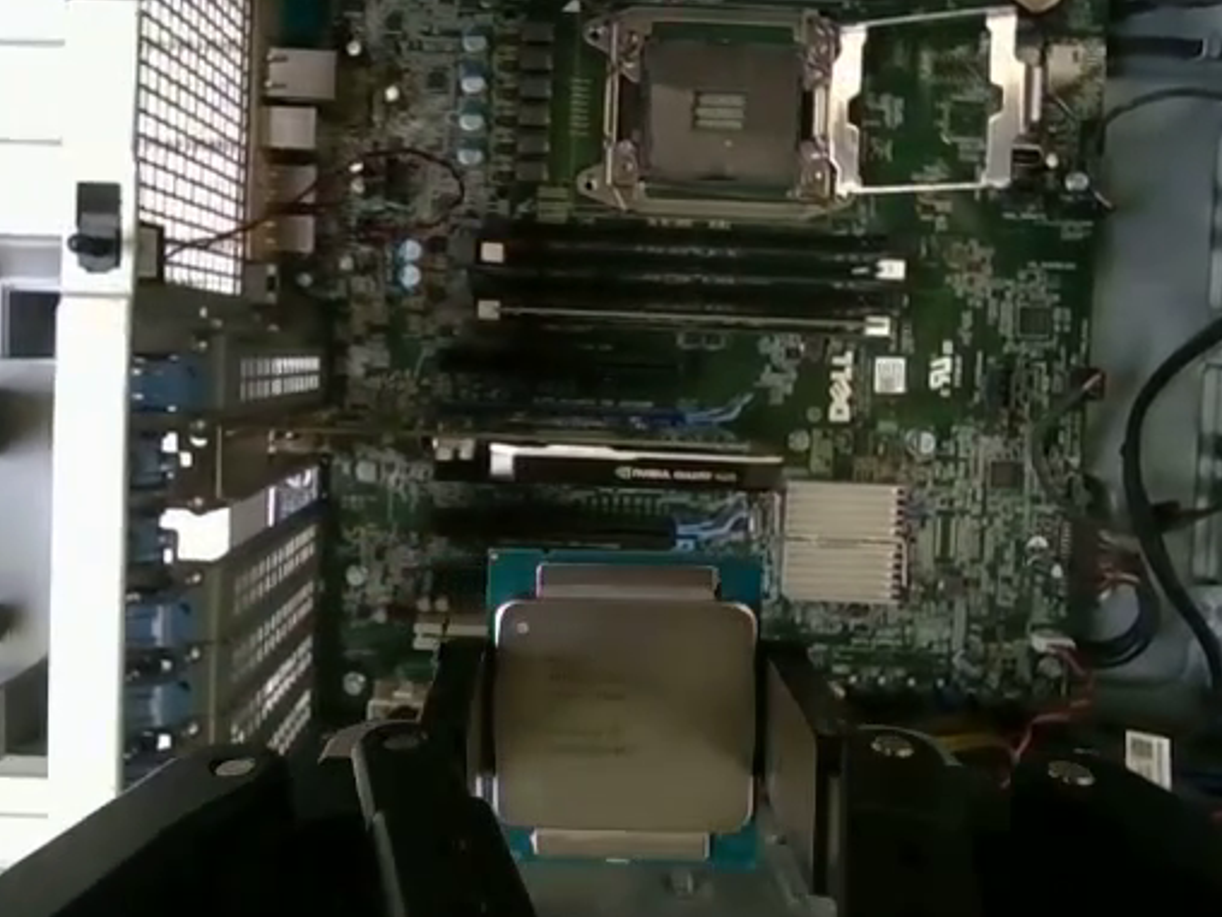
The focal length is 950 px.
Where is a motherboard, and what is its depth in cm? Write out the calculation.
Pixel: (696, 191)
Endpoints: (292, 291), (1090, 291)
Size in pixels = 1090 - 292 = 798 px
True size ≈ 30.1 cm
Distance from the camera = focal length * true size / size in pixels = 950 * 30.1 / 798 = 35.8 cm
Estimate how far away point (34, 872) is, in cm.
8.3
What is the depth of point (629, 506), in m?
0.36
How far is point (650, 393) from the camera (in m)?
0.36
